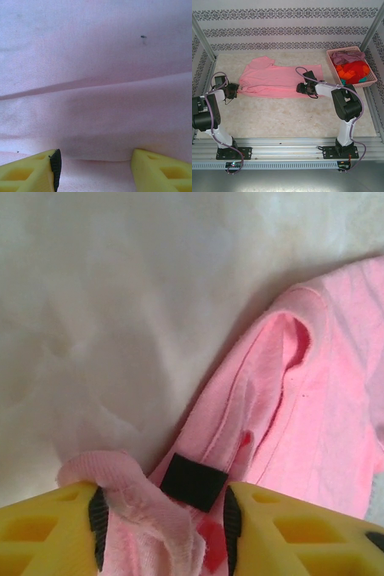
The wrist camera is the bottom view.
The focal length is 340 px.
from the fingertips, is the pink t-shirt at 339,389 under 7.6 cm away No
